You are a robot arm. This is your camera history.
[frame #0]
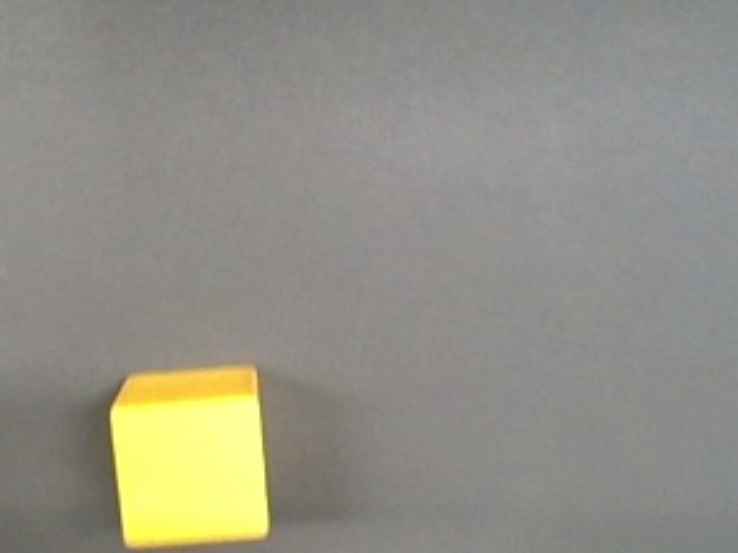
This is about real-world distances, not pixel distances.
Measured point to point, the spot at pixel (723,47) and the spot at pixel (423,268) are fourteen centimetres apart.
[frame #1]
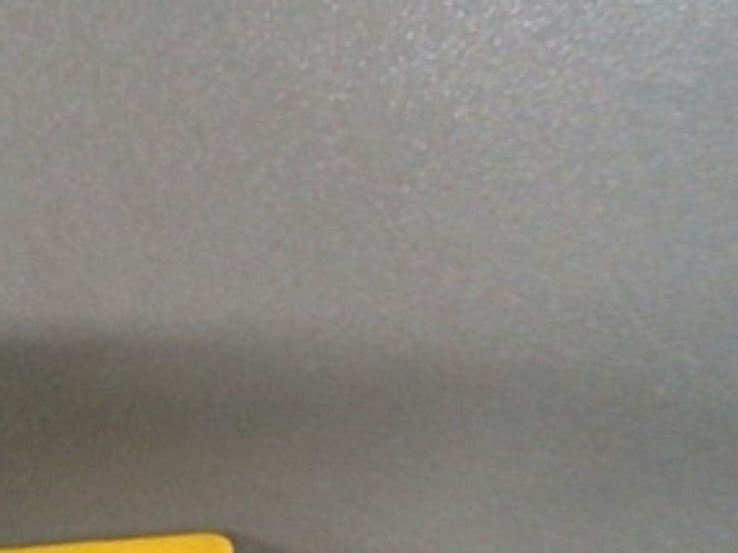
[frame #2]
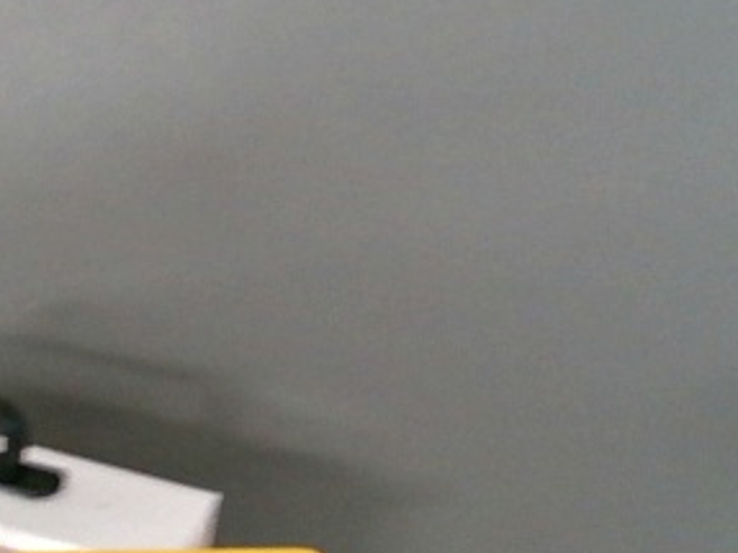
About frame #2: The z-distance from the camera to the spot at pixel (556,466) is fifty-four centimetres.
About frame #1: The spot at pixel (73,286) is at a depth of fourteen centimetres.
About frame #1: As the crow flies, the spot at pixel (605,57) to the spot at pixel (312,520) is eight centimetres.
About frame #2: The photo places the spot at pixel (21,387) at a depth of fifty-five centimetres.
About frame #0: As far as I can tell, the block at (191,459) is thirty-two centimetres from the camera.
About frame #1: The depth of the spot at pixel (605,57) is fifteen centimetres.
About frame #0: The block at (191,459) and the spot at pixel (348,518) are nine centimetres apart.
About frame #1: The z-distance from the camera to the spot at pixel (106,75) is fourteen centimetres.
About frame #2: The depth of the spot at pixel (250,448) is fifty-five centimetres.
